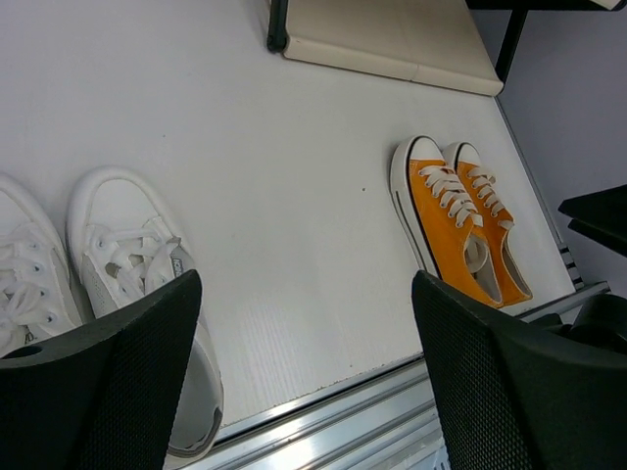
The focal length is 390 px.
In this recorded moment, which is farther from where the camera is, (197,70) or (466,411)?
(197,70)

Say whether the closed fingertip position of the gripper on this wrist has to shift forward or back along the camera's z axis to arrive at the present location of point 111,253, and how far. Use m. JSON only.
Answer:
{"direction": "forward", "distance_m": 0.118}

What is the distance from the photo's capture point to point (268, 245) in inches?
15.60

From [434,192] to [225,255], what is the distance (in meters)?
0.27

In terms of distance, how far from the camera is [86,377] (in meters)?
0.07

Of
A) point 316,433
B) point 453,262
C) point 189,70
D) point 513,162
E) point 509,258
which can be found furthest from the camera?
point 513,162

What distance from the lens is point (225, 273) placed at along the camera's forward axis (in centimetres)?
36.4

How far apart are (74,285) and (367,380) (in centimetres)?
28.5

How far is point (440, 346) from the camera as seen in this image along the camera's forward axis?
0.12 meters

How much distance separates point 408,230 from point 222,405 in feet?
1.06

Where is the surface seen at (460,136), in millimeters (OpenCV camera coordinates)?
(243, -166, 634)

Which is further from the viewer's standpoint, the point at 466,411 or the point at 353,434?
the point at 353,434

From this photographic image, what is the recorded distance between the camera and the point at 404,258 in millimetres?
481

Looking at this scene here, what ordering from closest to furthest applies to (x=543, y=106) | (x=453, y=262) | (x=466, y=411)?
(x=466, y=411), (x=453, y=262), (x=543, y=106)

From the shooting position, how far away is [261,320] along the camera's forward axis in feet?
1.20

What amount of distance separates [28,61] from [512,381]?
1.454 ft

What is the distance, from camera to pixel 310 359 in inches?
14.80

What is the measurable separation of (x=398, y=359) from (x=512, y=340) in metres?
0.37

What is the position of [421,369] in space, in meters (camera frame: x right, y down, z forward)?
(0.122, 0.151, 0.435)

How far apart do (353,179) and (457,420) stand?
39.6 centimetres

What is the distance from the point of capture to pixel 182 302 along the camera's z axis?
129mm

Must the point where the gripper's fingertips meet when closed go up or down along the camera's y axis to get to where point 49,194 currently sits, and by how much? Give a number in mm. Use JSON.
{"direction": "up", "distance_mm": 54}

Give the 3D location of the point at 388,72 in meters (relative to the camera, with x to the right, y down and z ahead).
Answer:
(0.112, -0.249, 0.580)

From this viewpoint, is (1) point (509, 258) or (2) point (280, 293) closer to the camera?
(2) point (280, 293)

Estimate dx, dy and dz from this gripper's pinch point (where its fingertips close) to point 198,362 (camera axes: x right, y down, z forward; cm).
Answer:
(-7.7, 6.9, 11.6)

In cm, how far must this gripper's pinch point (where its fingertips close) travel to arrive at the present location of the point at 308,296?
25.3

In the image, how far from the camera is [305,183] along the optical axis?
0.45m
